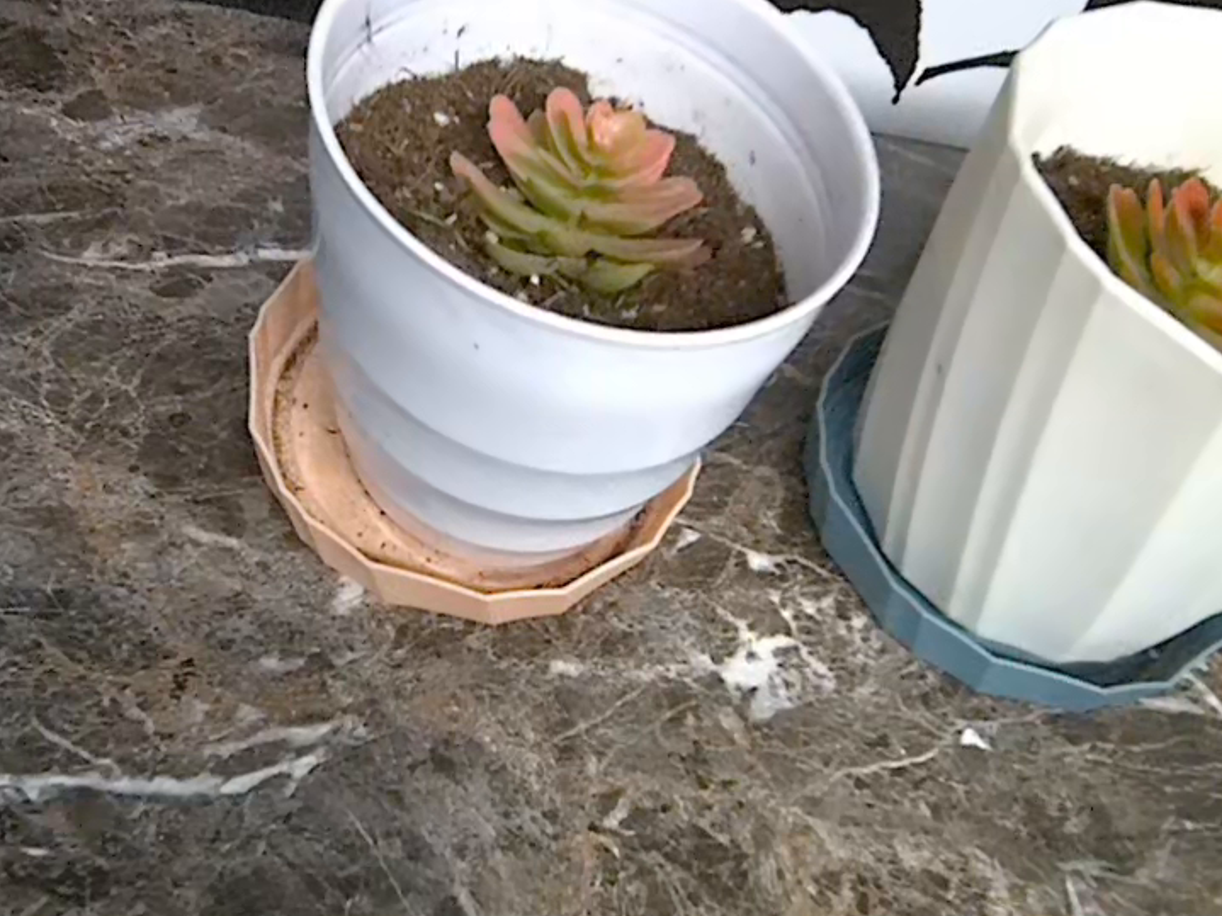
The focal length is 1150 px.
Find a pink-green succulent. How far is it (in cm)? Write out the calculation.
Pixel: (590, 203)
Edge pixels: (545, 102), (621, 291)
Span in pixels = √((621 - 545)² + (291 - 102)²) = 204 px
Actual span ≈ 4.8 cm
Distance = focal length × actual span / span in pixels = 1150 × 4.8 / 204 = 27.1 cm
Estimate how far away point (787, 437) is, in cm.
36.7
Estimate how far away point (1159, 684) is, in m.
0.318
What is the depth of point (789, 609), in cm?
33.3
